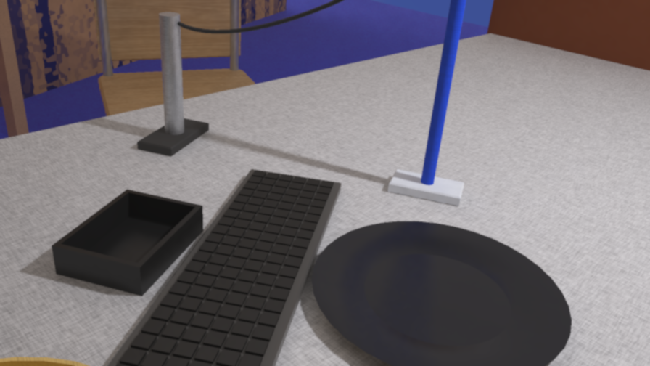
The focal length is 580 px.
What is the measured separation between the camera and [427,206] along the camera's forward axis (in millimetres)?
787

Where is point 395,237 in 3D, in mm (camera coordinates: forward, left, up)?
(689, -84, -64)

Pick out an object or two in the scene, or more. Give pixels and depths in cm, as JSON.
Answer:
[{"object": "plate", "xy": [439, 298], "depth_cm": 60.3}, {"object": "tray", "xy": [129, 241], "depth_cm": 65.5}, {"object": "keyboard", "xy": [238, 279], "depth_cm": 59.0}]

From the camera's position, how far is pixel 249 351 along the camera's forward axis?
0.496 metres

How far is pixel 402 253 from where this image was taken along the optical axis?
2.203ft

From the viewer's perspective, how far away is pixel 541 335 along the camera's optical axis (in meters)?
0.550

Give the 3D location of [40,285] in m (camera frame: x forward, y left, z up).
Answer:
(0.579, 0.282, -0.102)

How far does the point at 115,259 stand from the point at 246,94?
24.64 inches

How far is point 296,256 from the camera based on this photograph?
2.066 feet

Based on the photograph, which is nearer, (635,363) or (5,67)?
(635,363)

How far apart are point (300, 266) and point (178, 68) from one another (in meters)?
0.401

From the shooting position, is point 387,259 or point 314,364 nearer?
point 314,364

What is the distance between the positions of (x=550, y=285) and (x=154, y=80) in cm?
137.7

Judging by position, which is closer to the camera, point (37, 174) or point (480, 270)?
point (480, 270)

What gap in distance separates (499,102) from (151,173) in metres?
0.743

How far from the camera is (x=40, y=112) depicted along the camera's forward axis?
8.620ft

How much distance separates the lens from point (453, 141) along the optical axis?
1.005 meters

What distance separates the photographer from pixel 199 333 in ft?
1.676
